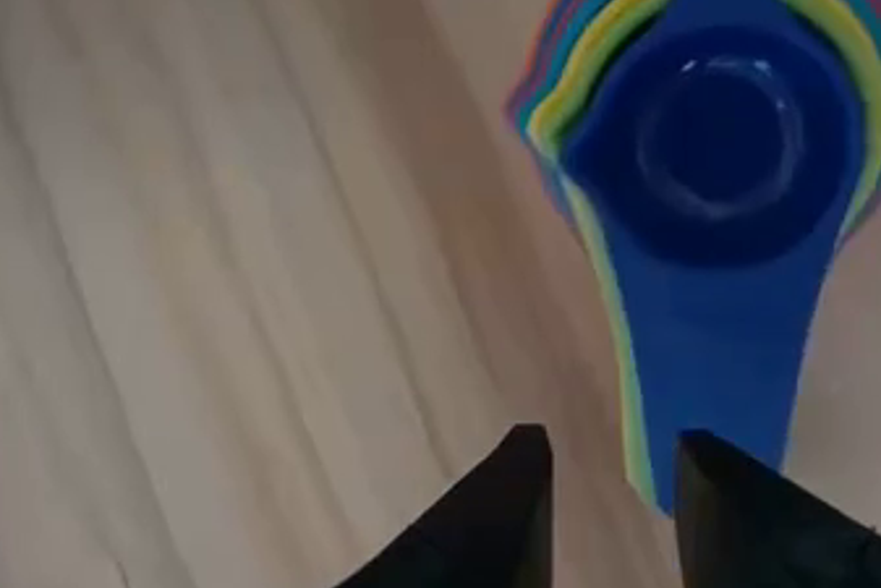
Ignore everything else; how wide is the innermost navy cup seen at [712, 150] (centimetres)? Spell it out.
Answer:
five centimetres
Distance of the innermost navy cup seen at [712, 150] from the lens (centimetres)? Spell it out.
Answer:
seventeen centimetres
